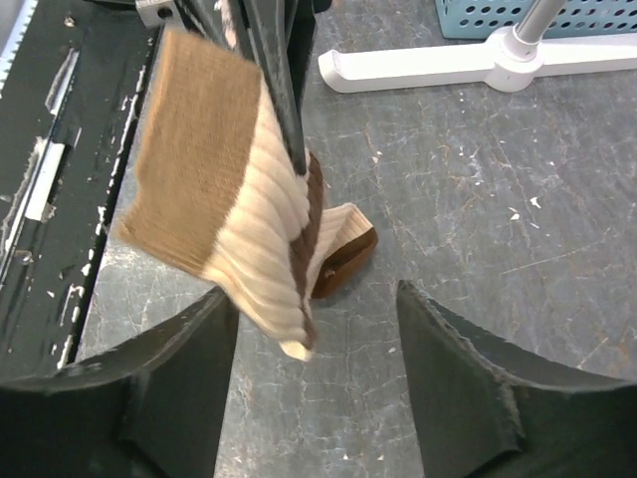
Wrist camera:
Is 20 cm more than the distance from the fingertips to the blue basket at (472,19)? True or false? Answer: False.
